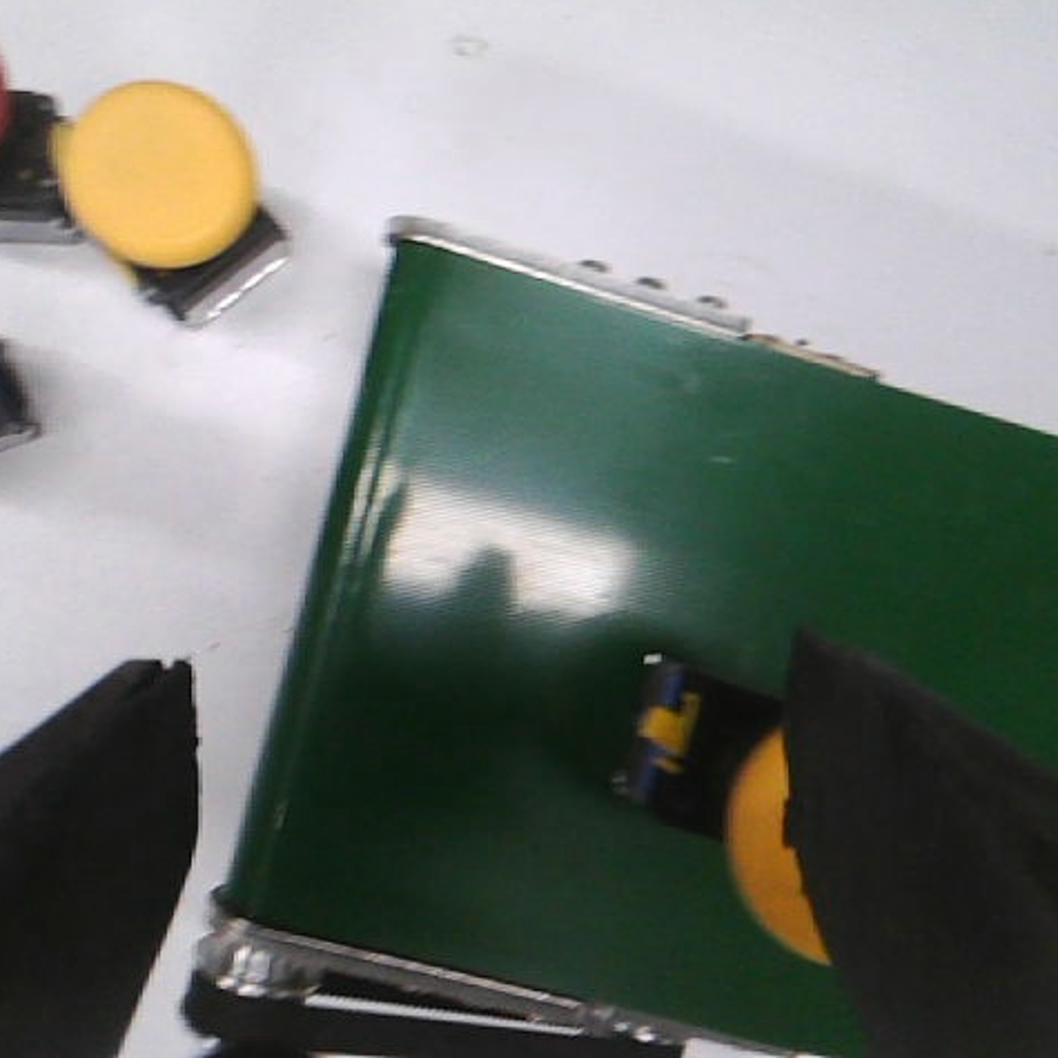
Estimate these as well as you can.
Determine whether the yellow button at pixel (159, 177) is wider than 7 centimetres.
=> no
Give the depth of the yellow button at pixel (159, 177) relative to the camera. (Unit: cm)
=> 22.3 centimetres
